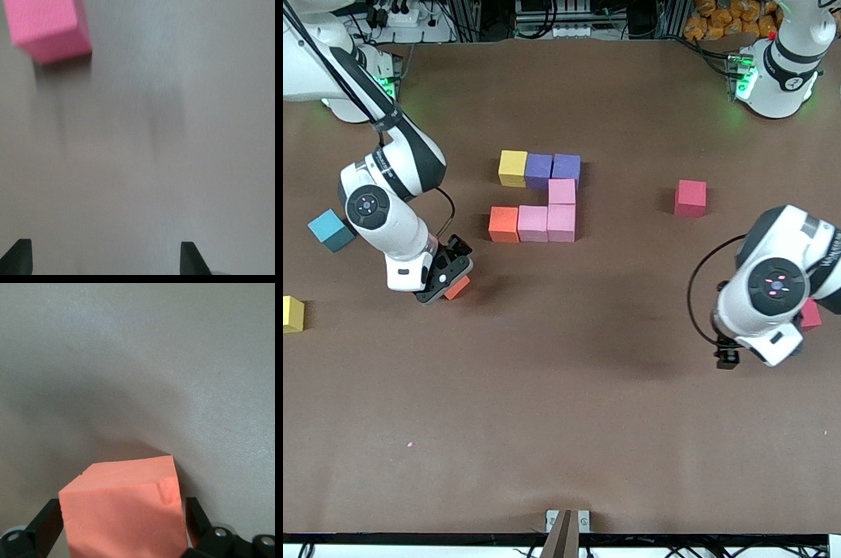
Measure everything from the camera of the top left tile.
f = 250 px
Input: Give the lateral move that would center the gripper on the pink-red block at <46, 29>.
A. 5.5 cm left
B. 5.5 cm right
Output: A.
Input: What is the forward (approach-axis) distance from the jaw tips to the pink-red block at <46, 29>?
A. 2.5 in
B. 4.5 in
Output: A.
